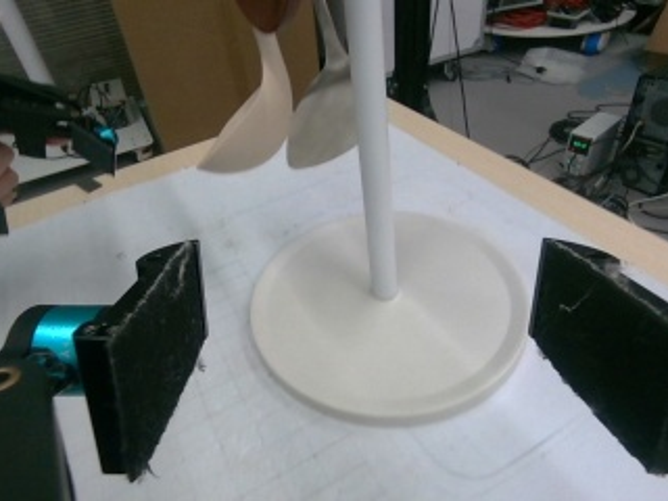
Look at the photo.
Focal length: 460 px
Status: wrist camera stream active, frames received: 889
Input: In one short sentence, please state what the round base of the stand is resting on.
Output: The round base is resting on the white-covered table.
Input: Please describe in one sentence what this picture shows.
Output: The picture shows a robot gripper's two black jaws in front of a white stand with utensils hanging from it, on a white-covered table in a cluttered workspace.
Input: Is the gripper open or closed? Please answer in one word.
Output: Open
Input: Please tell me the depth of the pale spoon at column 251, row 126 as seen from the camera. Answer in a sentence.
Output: The estimated depth of the pale spoon at column 251, row 126 from the camera is 25.0 centimetres.
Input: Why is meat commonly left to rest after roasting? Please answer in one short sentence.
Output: Resting allows the meat to retain more of its juices when it is carved.
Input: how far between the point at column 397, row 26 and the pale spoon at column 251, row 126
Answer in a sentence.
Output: The Euclidean distance from the point at column 397, row 26 to the pale spoon at column 251, row 126 measures 131.2 centimetres.
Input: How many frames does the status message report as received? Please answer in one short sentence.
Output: The status message reports that 889 frames have been received.
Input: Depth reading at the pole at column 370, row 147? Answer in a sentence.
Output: By my estimate, the pole at column 370, row 147 is 26.9 centimetres from the camera.
